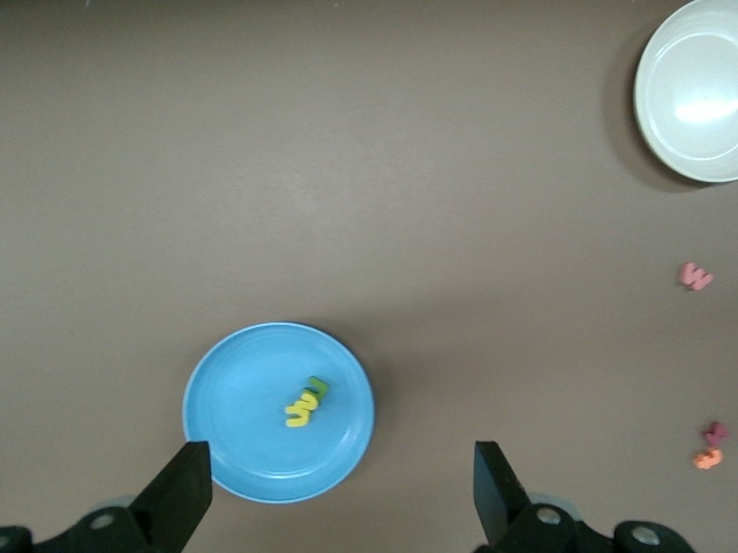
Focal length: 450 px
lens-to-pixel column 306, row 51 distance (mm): 463
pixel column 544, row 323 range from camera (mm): 511
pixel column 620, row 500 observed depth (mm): 540
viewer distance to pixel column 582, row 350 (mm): 518
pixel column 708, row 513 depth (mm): 552
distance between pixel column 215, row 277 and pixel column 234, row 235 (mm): 49
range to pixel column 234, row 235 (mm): 473
